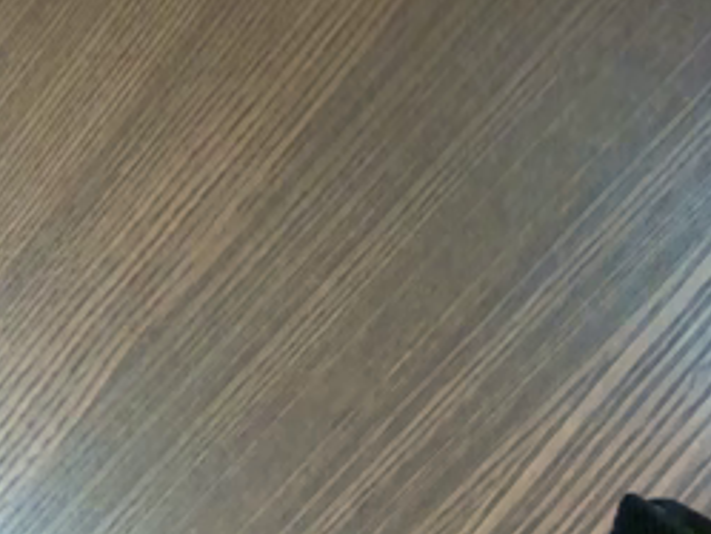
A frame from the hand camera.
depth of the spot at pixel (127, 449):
0.305 m.
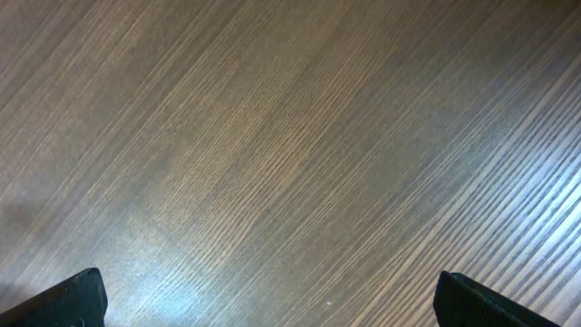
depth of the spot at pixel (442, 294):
0.095 m.
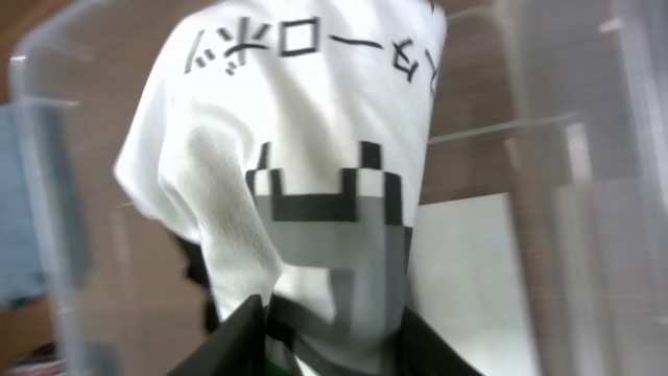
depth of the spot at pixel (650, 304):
0.186 m.
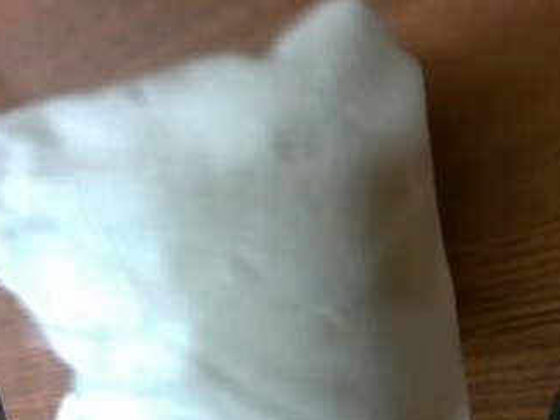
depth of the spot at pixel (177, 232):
0.137 m.
